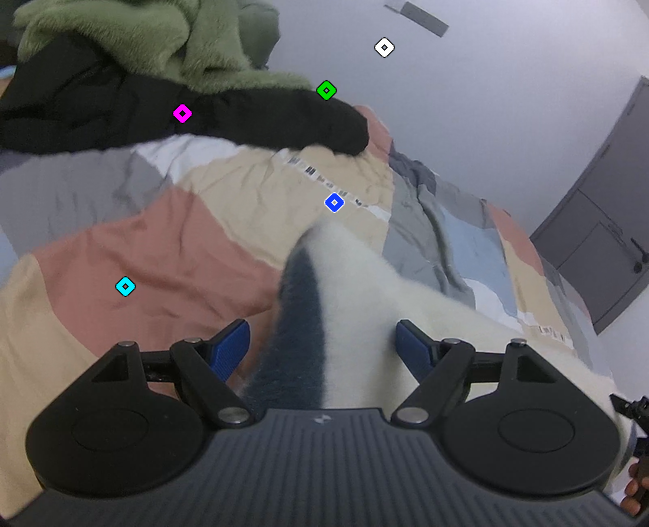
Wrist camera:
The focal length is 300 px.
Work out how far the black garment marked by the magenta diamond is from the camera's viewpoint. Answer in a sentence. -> From the lens, the black garment marked by the magenta diamond is about 0.35 m away.
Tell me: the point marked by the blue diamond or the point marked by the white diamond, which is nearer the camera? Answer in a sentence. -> Between the point marked by the blue diamond and the point marked by the white diamond, the lens is nearest to the point marked by the blue diamond.
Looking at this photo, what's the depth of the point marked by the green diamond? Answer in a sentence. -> In this image, the depth of the point marked by the green diamond is roughly 1.53 m.
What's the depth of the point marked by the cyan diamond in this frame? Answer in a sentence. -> The estimated depth of the point marked by the cyan diamond from the camera is 0.18 m.
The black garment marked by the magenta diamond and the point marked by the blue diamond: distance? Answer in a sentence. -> The estimated distance from the point marked by the blue diamond to the black garment marked by the magenta diamond is 0.25 m.
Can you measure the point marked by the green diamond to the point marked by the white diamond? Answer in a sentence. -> The segment joining the point marked by the green diamond and the point marked by the white diamond has a length of 0.41 m.
